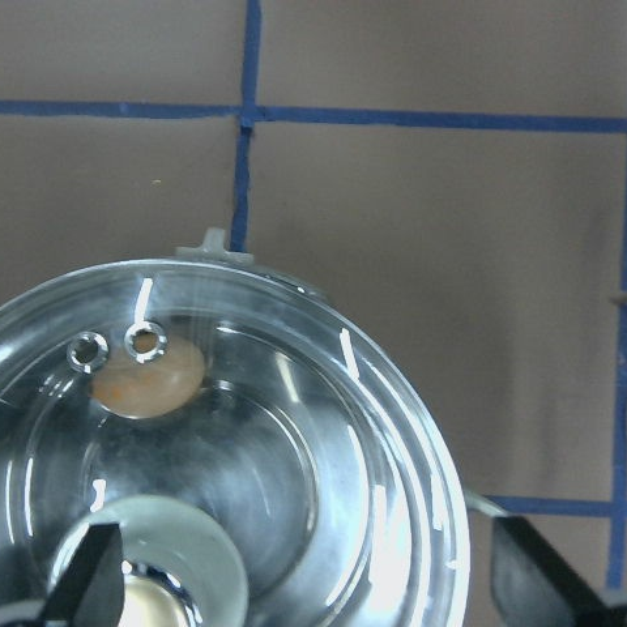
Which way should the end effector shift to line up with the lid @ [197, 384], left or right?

Left.

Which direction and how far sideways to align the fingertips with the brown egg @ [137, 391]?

Left 0.075 m.

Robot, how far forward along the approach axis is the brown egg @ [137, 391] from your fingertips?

Roughly 0.155 m.

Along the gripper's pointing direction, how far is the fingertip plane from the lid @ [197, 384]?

Roughly 0.164 m.

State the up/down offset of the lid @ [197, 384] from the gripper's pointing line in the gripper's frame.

Up 0.006 m.

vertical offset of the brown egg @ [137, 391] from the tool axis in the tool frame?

Up 0.004 m.

